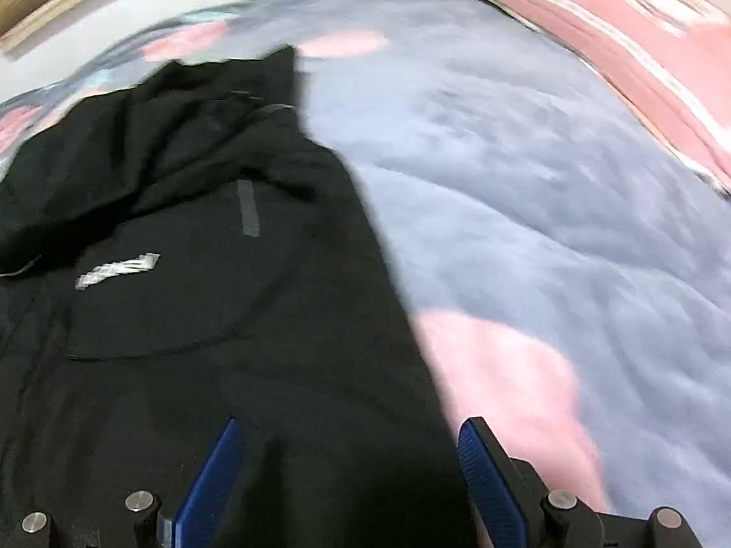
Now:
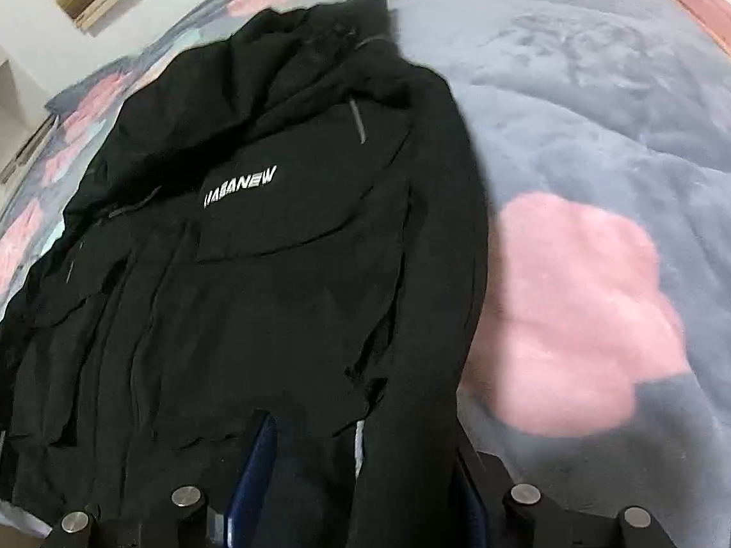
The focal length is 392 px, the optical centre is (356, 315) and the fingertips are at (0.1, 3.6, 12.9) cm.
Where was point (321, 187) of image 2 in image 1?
[201, 287]
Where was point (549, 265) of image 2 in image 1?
[454, 402]
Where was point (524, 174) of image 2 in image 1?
[429, 285]
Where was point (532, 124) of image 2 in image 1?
[440, 220]
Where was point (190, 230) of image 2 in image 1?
[61, 319]
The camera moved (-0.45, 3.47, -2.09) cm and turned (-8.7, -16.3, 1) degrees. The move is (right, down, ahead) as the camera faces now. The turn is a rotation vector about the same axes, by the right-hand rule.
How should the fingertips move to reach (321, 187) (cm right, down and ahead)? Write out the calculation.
In image 1: (201, 287)
Lens distortion: too large to triangulate
Depth ≈ 24.4 cm
Right of the camera ≈ -2.3 cm
Down from the camera ≈ -8.3 cm
Offset = (right, down, depth) - fingertips = (-2.3, -8.3, 24.4) - (0.1, 3.6, 12.9) = (-2.4, -11.9, 11.5) cm
Between the fingers? no
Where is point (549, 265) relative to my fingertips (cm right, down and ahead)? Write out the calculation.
In image 1: (454, 402)
Lens distortion: too large to triangulate
Depth ≈ 16.3 cm
Right of the camera ≈ 8.8 cm
Down from the camera ≈ -2.3 cm
Offset = (right, down, depth) - fingertips = (8.8, -2.3, 16.3) - (0.1, 3.6, 12.9) = (8.7, -5.9, 3.4) cm
Between the fingers? no
